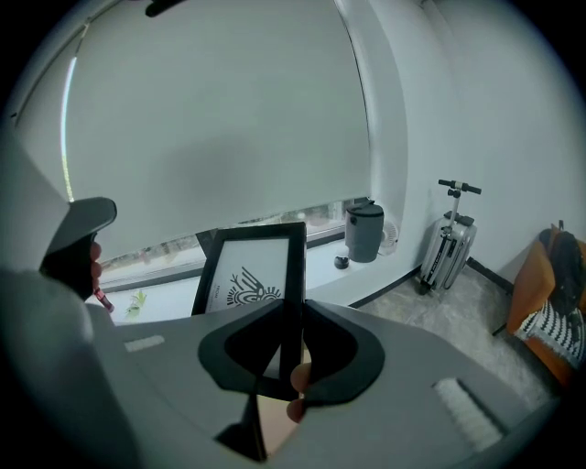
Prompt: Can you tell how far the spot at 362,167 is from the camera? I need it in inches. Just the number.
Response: 24.6

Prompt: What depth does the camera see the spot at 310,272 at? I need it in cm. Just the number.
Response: 64.8

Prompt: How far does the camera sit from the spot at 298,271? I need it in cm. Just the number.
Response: 11.8

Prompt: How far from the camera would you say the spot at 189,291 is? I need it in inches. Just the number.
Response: 23.0

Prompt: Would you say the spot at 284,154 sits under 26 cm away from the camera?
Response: no

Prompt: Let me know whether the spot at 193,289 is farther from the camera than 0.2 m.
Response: yes

